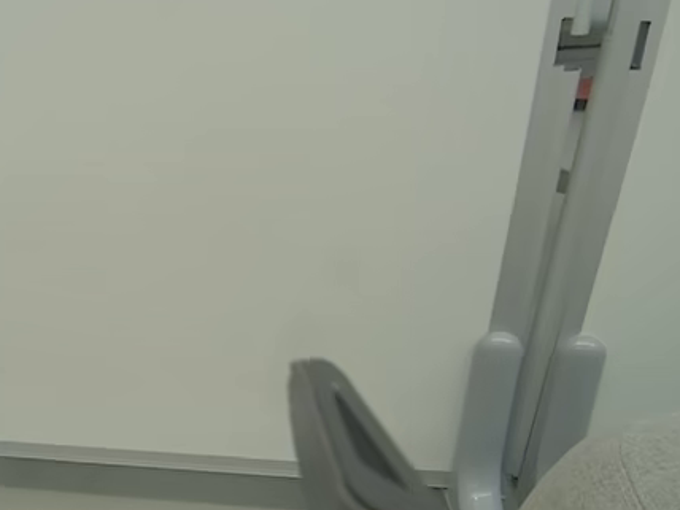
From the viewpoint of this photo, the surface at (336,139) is 64 centimetres away.
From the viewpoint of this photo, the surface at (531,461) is 75 centimetres away.
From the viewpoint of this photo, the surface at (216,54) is 61 centimetres away.
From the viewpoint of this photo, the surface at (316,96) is 63 centimetres away.
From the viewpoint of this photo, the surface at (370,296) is 70 centimetres away.
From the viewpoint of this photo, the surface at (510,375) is 72 centimetres away.
